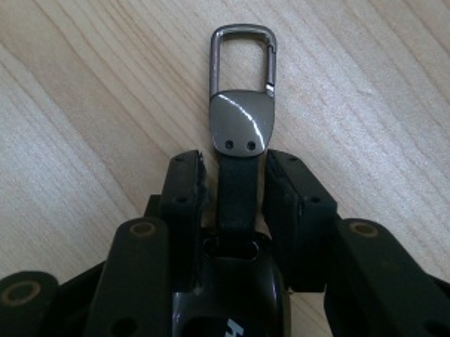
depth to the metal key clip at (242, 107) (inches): 3.4
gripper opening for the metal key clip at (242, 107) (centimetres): 2.0
